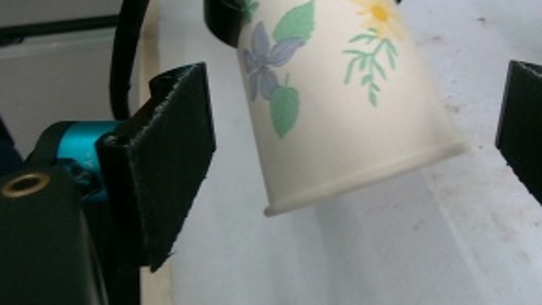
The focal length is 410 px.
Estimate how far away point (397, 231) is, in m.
0.204
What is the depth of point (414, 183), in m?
0.224
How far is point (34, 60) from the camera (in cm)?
122.9
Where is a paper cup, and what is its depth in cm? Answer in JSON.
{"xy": [352, 119], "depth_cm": 9.9}
